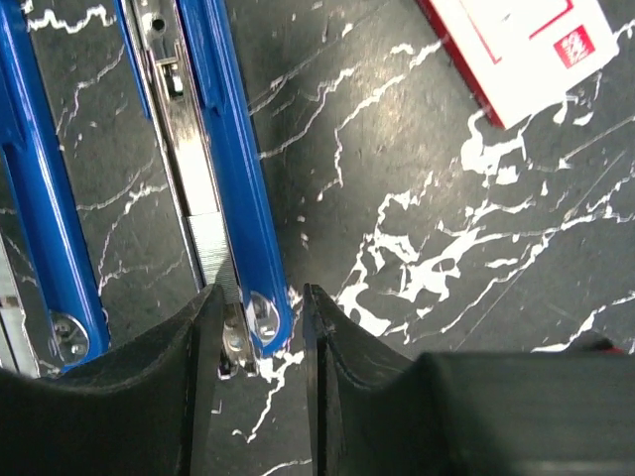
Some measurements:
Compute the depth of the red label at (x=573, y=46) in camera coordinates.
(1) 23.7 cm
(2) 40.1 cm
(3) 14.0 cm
3

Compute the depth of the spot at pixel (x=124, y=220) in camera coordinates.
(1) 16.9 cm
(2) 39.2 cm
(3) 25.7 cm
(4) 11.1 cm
1

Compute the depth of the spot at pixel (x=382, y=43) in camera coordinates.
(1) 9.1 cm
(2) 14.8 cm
2

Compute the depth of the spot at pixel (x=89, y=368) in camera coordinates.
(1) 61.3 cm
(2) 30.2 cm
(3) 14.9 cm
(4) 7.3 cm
4

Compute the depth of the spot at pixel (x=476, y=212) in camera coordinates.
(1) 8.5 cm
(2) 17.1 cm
2

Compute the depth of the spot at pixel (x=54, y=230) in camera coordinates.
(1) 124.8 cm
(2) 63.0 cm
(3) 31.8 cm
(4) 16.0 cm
4

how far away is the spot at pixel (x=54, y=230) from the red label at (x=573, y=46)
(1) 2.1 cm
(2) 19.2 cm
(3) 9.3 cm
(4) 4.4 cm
2

